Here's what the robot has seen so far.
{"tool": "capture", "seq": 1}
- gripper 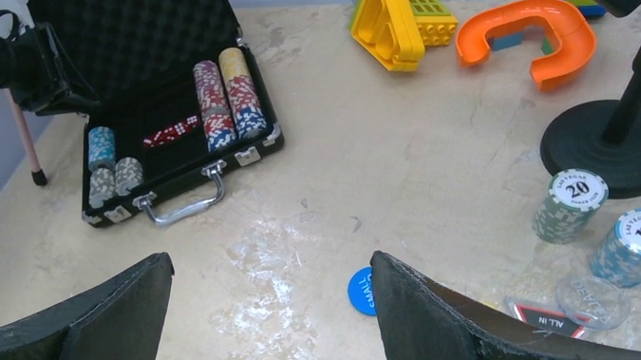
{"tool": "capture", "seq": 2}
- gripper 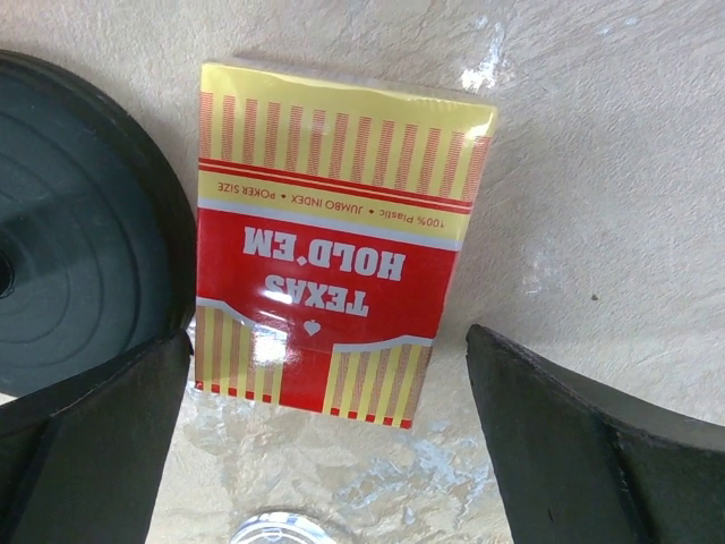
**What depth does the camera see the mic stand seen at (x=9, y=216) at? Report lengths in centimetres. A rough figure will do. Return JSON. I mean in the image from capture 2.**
{"estimate_cm": 13}

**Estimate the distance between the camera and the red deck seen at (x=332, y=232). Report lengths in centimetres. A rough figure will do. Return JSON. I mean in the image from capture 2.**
{"estimate_cm": 12}

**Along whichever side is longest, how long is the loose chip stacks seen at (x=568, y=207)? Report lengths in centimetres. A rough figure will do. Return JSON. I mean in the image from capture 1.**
{"estimate_cm": 7}

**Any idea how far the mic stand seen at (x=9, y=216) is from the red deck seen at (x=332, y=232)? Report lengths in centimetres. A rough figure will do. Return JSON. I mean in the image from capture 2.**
{"estimate_cm": 9}

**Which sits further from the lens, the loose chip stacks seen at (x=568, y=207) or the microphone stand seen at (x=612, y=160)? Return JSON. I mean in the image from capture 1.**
{"estimate": "microphone stand"}

